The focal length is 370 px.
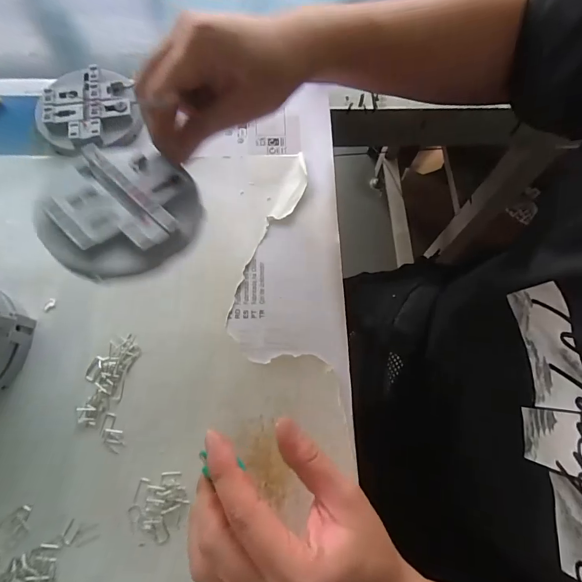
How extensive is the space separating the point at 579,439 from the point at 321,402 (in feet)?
0.554

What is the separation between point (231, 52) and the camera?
9.09 inches

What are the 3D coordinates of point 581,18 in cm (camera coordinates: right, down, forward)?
(19.3, -18.1, 24.8)

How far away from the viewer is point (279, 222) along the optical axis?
36.0 cm

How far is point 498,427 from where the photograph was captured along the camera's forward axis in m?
0.337

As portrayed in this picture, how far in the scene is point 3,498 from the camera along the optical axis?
275 millimetres

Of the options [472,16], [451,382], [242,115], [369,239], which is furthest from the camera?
[369,239]

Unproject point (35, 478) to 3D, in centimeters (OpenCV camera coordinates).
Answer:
(-19.4, 14.2, 28.3)

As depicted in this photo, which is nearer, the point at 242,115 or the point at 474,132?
the point at 242,115

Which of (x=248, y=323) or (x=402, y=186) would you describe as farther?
(x=402, y=186)

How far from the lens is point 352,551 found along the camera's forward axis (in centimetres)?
20.7

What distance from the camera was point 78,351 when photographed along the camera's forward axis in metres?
0.316

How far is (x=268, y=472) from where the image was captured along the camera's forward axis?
288 mm

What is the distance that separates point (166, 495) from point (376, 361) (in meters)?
0.227

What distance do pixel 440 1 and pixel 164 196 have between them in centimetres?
26.9

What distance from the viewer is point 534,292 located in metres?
0.254

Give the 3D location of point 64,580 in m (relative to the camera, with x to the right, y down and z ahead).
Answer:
(-0.156, 0.200, 0.258)

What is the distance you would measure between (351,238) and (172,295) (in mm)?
1179

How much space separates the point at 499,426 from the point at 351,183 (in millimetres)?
1160

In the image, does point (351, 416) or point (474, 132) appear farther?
point (474, 132)

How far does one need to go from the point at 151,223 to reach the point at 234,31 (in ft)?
0.418

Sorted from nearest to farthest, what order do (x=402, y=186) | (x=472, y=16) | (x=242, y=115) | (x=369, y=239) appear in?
(x=242, y=115)
(x=472, y=16)
(x=402, y=186)
(x=369, y=239)

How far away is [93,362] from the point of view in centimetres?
31.1
